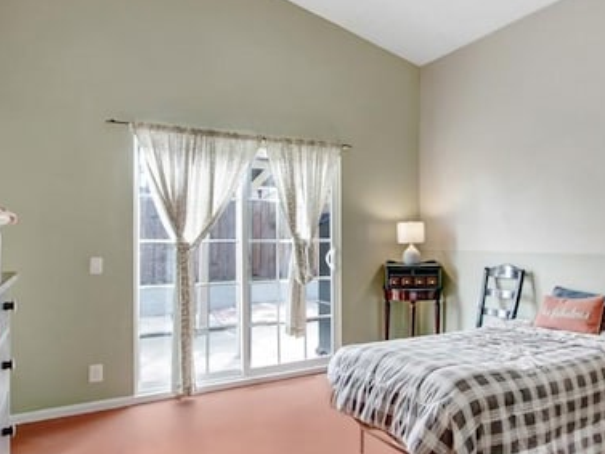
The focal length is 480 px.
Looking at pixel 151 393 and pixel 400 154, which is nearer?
pixel 151 393

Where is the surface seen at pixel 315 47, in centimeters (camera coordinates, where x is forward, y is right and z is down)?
(461, 15, -169)

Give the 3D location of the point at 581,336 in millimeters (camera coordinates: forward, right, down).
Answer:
(2716, 1710, 669)

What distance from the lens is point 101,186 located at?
3.92 metres

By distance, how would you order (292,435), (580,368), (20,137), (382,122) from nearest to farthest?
(580,368), (292,435), (20,137), (382,122)

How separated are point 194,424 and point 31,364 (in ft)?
4.05

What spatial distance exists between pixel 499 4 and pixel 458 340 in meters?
2.75

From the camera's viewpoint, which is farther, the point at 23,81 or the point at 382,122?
the point at 382,122

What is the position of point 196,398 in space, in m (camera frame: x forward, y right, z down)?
(4.02, -0.81, 1.37)

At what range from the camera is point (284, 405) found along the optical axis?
148 inches

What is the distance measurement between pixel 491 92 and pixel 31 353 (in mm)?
4177

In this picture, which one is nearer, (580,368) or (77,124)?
(580,368)

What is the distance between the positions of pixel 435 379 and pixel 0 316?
1.60 meters

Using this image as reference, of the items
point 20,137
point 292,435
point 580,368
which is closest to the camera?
point 580,368

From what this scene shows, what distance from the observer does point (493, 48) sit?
13.7 ft

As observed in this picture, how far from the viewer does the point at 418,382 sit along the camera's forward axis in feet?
7.09

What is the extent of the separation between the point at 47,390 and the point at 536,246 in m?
3.83

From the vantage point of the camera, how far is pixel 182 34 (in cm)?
415

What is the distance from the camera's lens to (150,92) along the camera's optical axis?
4053 mm

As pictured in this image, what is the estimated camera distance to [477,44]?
4.35 meters

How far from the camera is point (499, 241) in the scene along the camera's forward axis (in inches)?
161

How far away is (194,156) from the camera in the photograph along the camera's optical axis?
4.10 meters

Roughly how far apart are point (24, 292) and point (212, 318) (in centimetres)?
133
